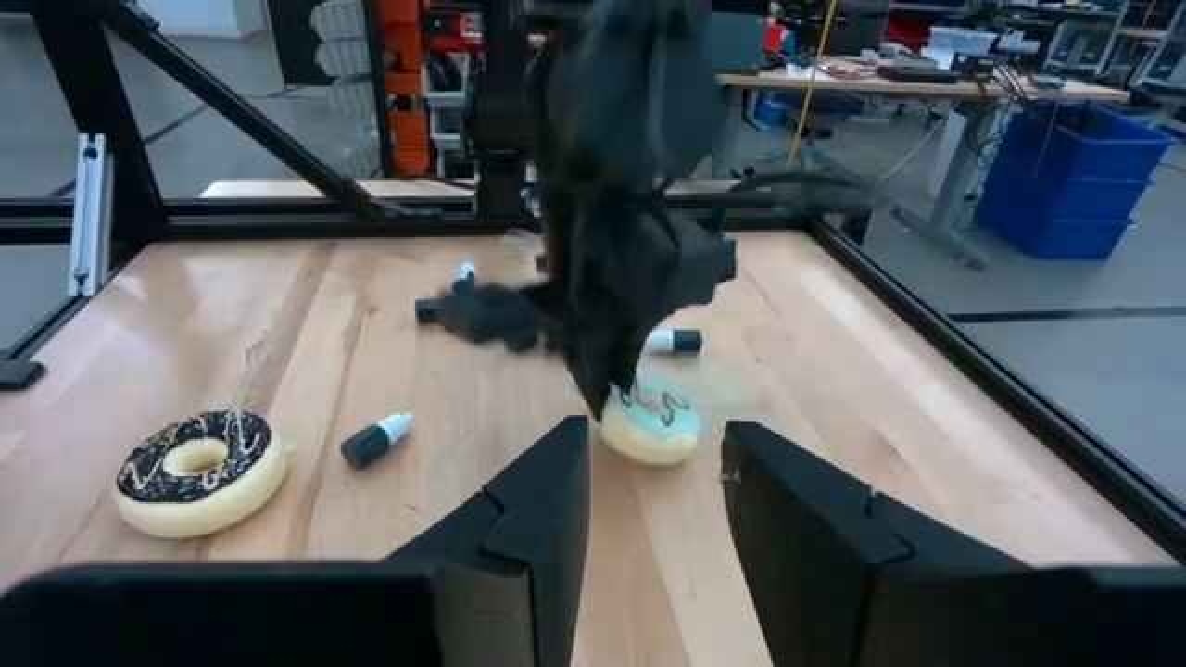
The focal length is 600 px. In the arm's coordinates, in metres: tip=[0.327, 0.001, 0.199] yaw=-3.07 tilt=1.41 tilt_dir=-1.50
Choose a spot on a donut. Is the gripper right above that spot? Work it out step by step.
Donut: at (199, 475)
Going straight down, the gripper lands: below the image
Offset right in the image ≈ -0.221 m
Offset up in the image ≈ 0.153 m
Image right, in the arm's axes = (cos(yaw), sin(yaw)) = (cos(-3.07), sin(-3.07)) = (-0.997, -0.072)
Image up, in the arm's axes = (-sin(yaw), cos(yaw)) = (0.072, -0.997)
Move = offset right · image right + offset up · image up = -0.221 · (-0.997, -0.072) + 0.153 · (0.072, -0.997) = (0.231, -0.137) m
New position = tip + move = (0.327, 0.001) + (0.231, -0.137) = (0.558, -0.136) m
Distance to move = √(0.231² + (-0.137)²) = 0.269 m
Lined up (within 0.02 m)? 0.269 ≥ 0.02, so no
